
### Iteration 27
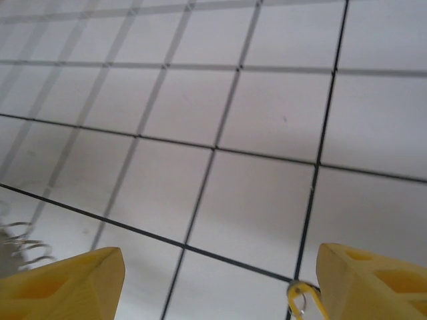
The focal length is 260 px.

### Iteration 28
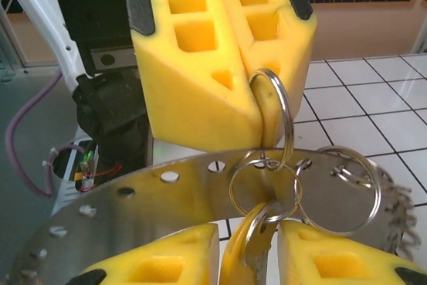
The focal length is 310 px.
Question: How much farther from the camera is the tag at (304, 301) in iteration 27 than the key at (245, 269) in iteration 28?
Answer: 11 centimeters.

